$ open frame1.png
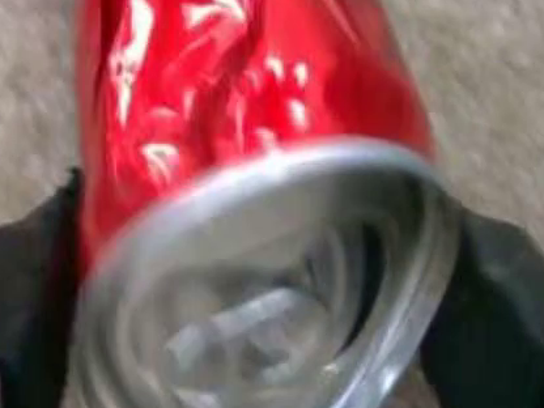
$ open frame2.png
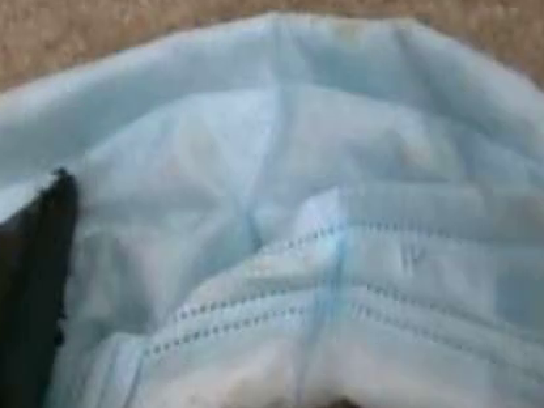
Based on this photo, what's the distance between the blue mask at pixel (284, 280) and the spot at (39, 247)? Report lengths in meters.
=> 0.044 meters
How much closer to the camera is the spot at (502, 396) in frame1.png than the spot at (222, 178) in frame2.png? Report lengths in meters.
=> 0.031 meters
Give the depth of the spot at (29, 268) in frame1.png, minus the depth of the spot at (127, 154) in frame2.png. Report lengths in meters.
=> -0.036 meters
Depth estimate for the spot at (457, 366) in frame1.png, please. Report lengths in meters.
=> 0.110 meters
